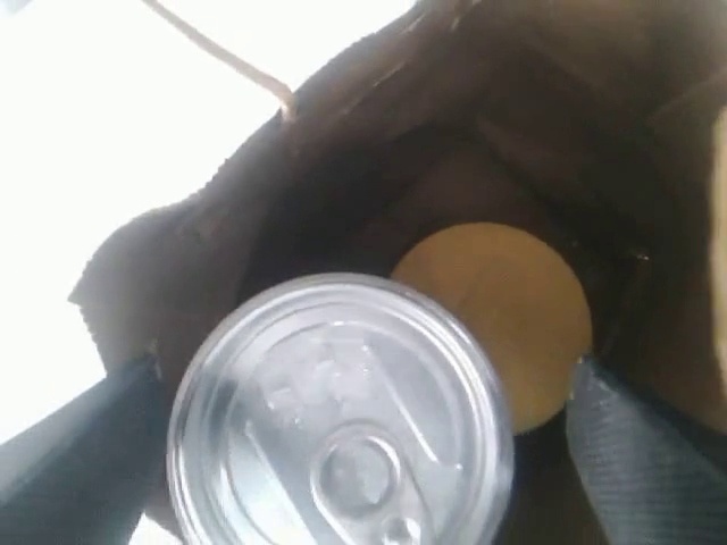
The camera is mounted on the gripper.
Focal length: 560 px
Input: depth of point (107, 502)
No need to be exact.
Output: 9 centimetres
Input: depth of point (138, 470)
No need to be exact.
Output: 10 centimetres
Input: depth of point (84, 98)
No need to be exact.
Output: 44 centimetres
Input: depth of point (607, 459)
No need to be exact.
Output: 10 centimetres
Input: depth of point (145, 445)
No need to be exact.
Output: 11 centimetres
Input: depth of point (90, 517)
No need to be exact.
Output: 9 centimetres
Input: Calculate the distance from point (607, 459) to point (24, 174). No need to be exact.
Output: 46 centimetres
